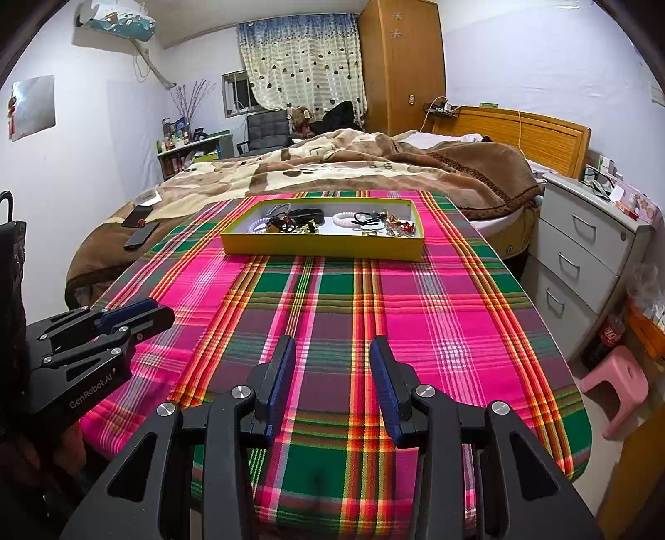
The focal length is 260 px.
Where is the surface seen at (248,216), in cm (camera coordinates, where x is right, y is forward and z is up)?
(-14.3, 41.9, 10.7)

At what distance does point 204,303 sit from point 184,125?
291.0 cm

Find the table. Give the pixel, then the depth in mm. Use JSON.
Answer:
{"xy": [416, 316], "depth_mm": 234}

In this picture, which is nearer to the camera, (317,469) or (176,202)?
(317,469)

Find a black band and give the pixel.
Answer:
[308, 214]

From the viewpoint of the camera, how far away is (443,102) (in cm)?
157.3

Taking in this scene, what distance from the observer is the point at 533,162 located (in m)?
0.82

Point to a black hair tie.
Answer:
(366,220)

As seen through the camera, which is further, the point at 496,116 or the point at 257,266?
the point at 496,116

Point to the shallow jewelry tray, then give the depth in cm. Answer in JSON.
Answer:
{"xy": [322, 249], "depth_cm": 32.6}

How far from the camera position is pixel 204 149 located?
215.3cm

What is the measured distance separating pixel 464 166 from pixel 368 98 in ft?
6.17

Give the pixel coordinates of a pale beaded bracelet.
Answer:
(259, 227)

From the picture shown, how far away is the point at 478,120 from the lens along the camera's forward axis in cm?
126.6

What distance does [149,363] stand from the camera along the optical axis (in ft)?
0.64

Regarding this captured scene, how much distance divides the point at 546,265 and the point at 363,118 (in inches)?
96.02

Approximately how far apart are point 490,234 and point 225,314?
77.6cm

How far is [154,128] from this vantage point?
70.78 inches

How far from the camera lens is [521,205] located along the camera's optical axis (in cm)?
65.3

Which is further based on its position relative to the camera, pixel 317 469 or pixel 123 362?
pixel 317 469

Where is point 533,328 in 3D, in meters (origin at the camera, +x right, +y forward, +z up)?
(0.209, 0.199, -0.051)

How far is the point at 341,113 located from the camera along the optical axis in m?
2.29
